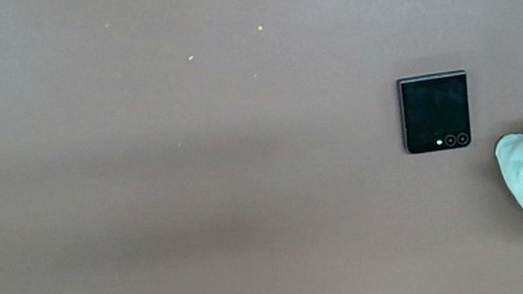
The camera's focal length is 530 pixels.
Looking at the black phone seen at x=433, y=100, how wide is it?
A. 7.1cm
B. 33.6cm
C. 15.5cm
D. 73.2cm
A
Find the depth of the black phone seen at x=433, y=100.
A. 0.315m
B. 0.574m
B
